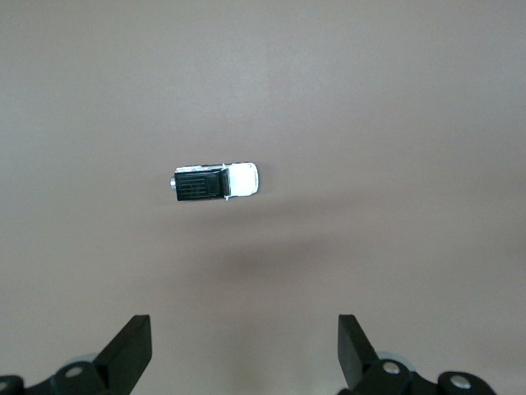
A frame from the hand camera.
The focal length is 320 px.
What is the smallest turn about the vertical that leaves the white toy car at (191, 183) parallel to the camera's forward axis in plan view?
Around 86°

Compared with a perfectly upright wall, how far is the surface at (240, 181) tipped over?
Around 77°

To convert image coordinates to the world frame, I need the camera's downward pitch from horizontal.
Around 79°

